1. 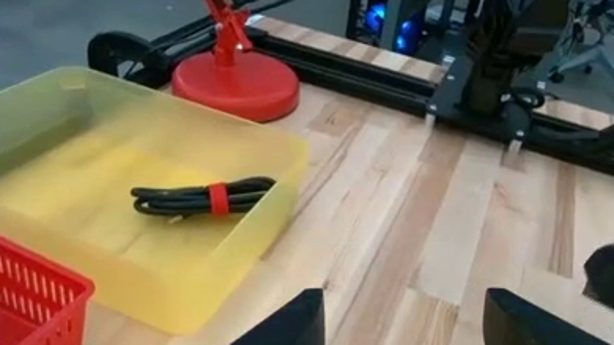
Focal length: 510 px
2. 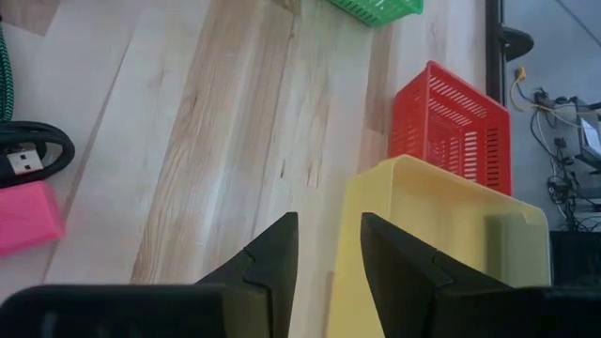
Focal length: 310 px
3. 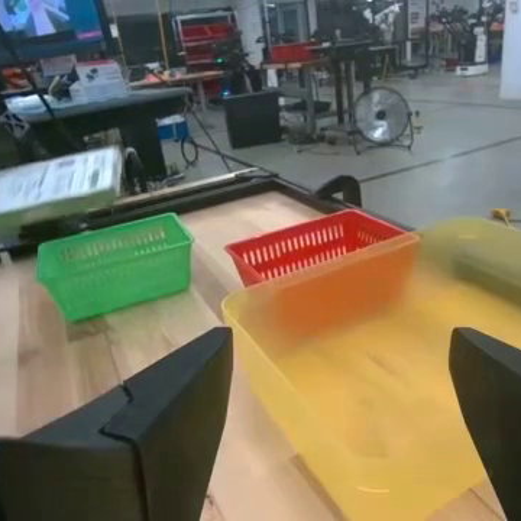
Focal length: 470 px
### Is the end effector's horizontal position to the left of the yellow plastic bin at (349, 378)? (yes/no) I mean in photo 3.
yes

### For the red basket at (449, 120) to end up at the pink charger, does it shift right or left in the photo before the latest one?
left

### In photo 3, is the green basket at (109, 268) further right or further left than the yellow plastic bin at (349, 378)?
left

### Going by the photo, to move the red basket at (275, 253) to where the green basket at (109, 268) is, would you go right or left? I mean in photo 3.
left

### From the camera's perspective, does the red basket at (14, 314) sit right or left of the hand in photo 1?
left

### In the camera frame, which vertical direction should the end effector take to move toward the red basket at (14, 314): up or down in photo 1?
down

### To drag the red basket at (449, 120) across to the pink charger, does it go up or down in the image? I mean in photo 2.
down

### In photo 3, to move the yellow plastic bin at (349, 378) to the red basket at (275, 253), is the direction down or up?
up

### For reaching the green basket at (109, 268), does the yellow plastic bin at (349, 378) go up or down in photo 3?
up

